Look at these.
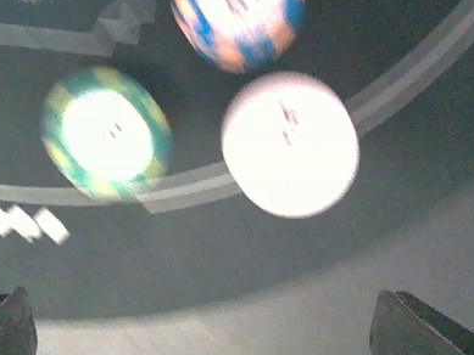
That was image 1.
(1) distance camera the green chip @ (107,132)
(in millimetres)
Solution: 158
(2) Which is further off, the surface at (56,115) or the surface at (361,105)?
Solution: surface at (361,105)
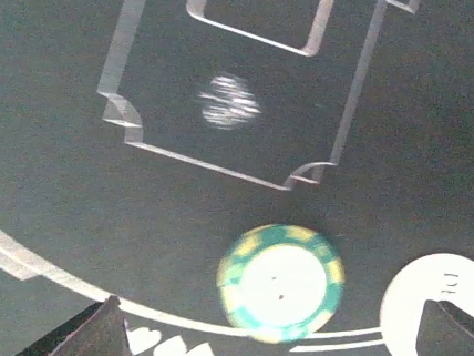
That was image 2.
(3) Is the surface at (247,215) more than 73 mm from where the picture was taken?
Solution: yes
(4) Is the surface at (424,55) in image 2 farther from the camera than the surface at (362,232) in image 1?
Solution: no
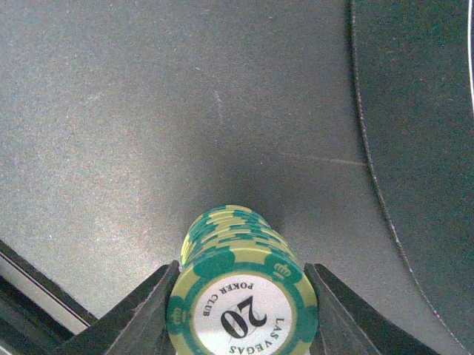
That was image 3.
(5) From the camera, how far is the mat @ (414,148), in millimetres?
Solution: 120
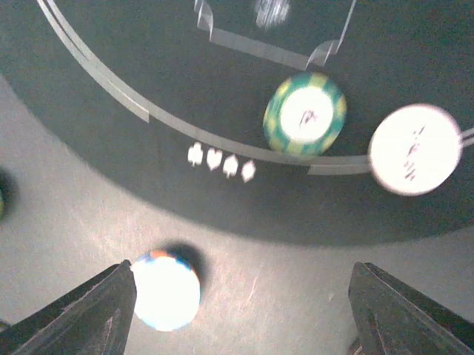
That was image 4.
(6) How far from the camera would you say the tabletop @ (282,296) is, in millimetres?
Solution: 175
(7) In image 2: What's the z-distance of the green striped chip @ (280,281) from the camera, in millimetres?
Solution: 146
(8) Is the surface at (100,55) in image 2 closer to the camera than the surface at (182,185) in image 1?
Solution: yes
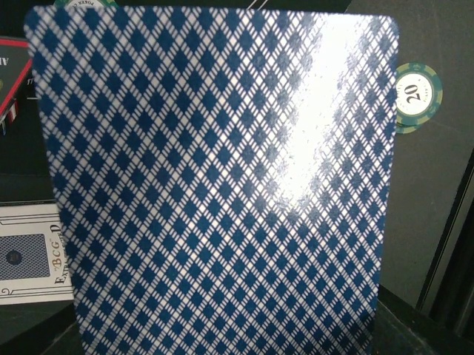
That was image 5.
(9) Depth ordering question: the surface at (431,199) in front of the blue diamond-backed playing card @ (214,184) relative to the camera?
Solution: no
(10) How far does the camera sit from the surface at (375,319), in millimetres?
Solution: 65
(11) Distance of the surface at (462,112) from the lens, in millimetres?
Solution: 204
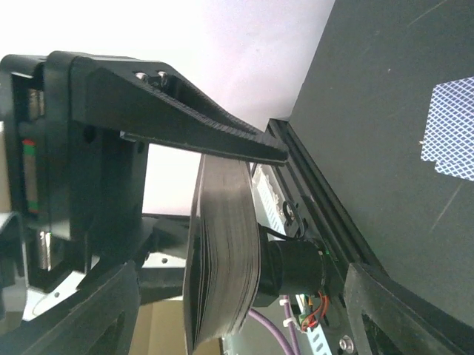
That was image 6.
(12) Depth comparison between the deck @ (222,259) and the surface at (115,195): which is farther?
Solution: surface at (115,195)
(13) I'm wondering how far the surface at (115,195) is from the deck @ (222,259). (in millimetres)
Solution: 74
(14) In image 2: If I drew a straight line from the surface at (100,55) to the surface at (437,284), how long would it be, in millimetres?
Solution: 149
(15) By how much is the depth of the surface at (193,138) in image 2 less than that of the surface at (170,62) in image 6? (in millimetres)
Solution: 321
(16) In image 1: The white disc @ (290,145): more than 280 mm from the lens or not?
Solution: no
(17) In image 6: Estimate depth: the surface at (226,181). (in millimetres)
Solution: 92
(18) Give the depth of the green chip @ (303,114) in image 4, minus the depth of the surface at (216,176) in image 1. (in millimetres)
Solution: -28
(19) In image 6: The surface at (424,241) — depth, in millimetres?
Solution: 230
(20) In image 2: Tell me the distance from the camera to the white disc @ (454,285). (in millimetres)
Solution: 159
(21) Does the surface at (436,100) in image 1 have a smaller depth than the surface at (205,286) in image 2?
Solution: no
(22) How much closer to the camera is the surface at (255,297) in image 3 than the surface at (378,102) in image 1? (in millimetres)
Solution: 104
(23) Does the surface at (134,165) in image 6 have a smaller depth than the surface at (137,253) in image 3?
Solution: no
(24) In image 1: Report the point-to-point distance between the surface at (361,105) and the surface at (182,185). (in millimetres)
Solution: 73
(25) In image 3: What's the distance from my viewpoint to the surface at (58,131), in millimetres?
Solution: 115
